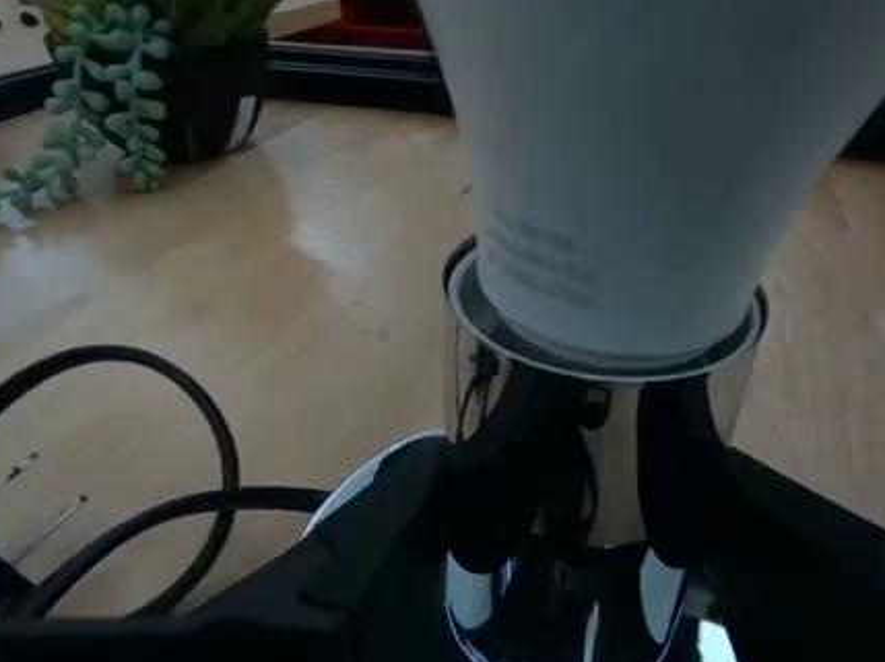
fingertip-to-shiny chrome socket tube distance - 1.2 inches
